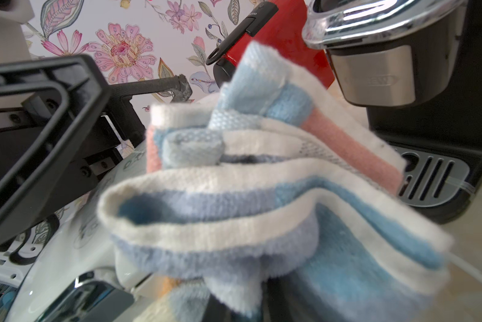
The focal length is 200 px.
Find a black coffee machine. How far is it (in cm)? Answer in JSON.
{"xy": [420, 41], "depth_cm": 11.3}
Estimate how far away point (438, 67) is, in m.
0.127
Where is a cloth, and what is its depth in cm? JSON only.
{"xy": [250, 147], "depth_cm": 6.6}
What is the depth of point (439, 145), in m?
0.238
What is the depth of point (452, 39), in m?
0.119
